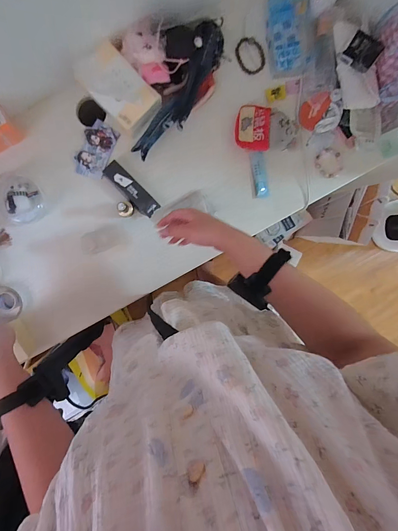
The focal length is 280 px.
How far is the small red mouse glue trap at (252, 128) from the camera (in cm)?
58.9
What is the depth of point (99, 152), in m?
0.61
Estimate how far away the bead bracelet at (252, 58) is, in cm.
59.9
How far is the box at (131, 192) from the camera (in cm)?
61.3
